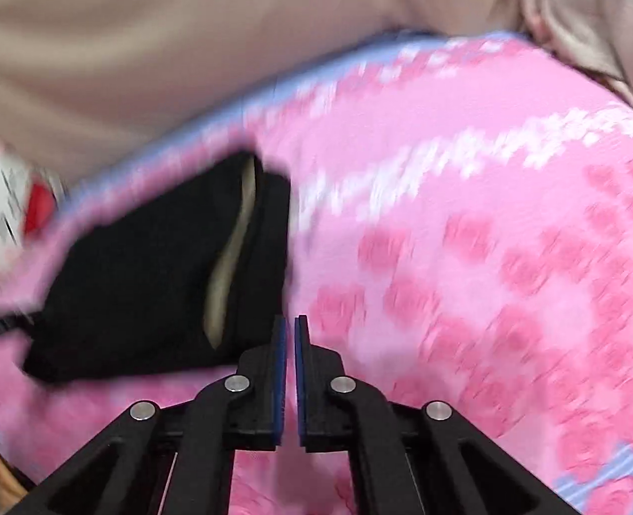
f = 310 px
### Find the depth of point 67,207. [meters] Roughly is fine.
approximately 0.68 meters

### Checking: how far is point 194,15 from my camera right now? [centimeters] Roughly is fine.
approximately 34 centimeters

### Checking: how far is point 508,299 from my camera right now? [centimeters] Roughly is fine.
approximately 13 centimeters

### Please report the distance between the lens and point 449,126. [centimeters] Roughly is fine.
approximately 25 centimeters

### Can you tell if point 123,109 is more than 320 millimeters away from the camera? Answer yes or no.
yes

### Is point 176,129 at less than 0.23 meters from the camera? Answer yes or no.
no

